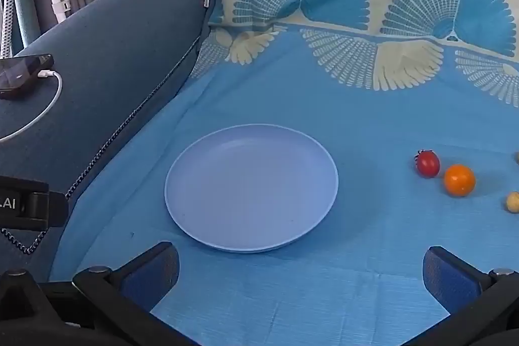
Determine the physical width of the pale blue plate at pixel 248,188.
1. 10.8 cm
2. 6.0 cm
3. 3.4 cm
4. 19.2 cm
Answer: 4.
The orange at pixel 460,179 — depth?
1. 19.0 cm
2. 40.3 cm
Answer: 2.
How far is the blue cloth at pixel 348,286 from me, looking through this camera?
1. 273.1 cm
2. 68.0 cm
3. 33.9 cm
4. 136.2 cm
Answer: 3.
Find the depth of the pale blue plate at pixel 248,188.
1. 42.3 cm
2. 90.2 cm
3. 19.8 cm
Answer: 1.
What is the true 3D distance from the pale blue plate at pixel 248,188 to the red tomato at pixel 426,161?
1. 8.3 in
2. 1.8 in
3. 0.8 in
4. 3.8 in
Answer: 1.
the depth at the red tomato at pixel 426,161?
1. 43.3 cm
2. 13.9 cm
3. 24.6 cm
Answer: 1.
